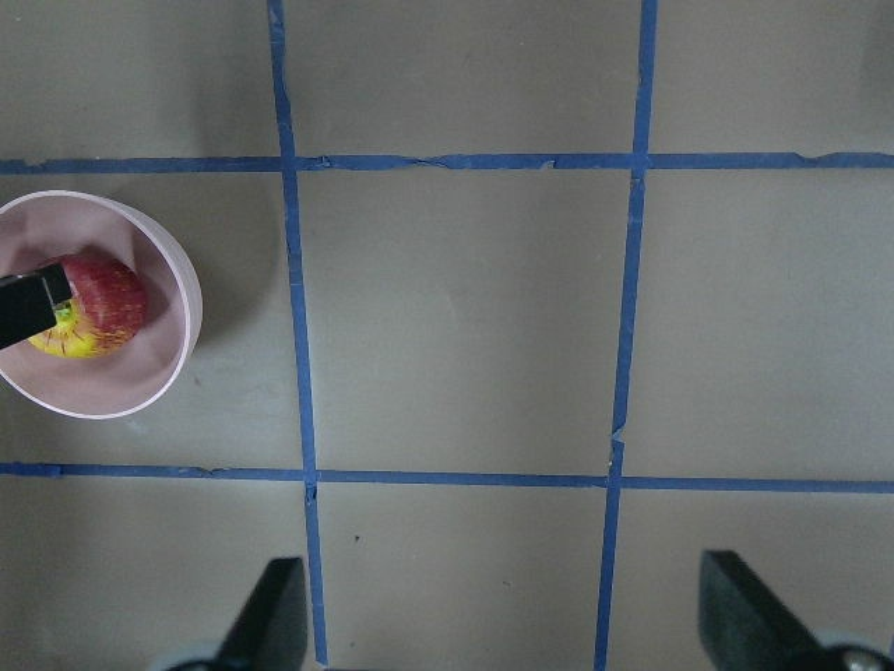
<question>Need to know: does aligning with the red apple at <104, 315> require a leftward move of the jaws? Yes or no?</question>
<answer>yes</answer>
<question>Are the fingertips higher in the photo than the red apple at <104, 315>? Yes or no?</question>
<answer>no</answer>
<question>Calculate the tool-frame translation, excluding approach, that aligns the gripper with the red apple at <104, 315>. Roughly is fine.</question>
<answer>left by 24 cm and up by 5 cm</answer>
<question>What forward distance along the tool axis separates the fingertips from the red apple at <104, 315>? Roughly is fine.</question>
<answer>approximately 26 cm</answer>
